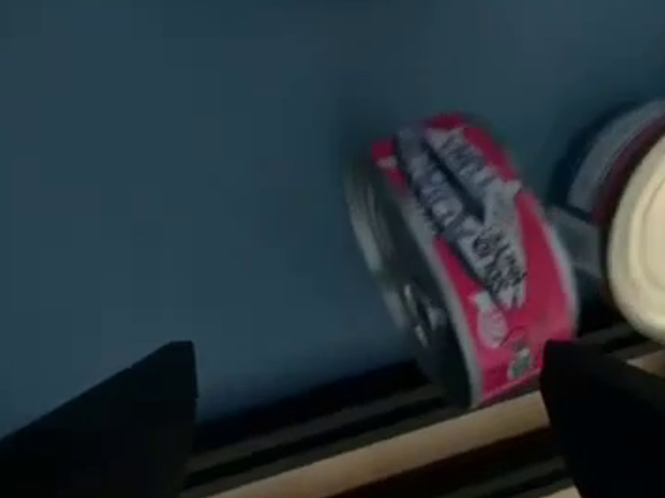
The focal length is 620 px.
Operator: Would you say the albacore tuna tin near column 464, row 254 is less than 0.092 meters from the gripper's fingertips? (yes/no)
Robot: yes
